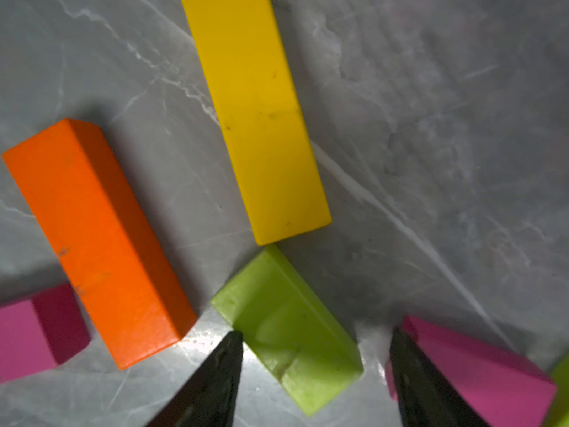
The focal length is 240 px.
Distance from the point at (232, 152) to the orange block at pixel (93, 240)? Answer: 2.5 inches
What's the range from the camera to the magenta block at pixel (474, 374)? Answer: 3.6 inches
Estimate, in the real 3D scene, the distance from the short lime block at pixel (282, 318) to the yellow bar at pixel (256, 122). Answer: 2.8 inches
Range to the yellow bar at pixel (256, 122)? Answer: 3.5 inches
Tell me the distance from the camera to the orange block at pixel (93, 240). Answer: 4.0 inches
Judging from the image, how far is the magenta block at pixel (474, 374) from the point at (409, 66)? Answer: 4.8 inches
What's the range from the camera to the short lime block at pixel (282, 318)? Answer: 3.7 inches
